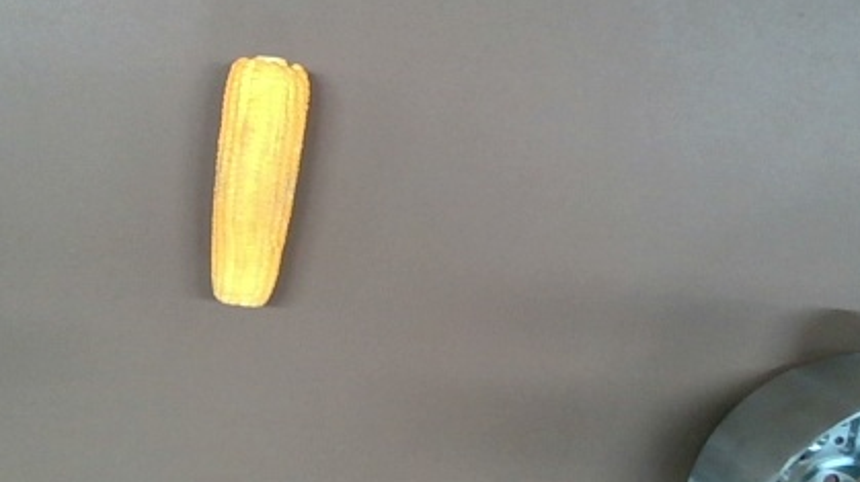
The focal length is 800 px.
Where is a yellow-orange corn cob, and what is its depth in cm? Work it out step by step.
Pixel: (265, 107)
Opposite edges: (237, 305), (272, 57)
Size in the image = √((272 − 237)² + (305 − 57)²) = 250 px
True size ≈ 15.3 cm
Depth = focal length × true size ÷ size in the image = 800 × 15.3 ÷ 250 = 49.0 cm
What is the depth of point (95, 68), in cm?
50.5
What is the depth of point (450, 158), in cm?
51.7
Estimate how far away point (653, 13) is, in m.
0.50
